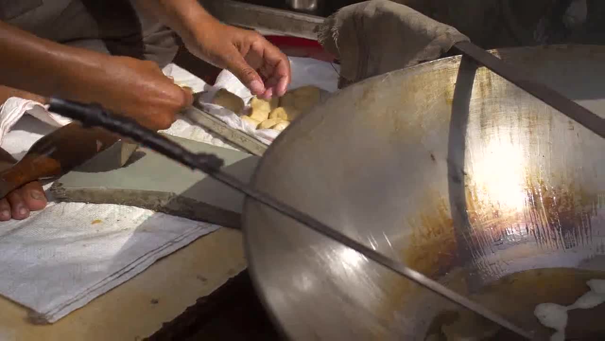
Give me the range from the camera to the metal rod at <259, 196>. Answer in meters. 0.701
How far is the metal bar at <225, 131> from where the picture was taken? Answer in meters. 1.157
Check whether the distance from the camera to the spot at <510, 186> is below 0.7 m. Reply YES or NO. NO
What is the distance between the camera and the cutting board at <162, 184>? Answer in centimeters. 103.8
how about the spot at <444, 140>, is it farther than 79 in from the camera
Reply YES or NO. NO
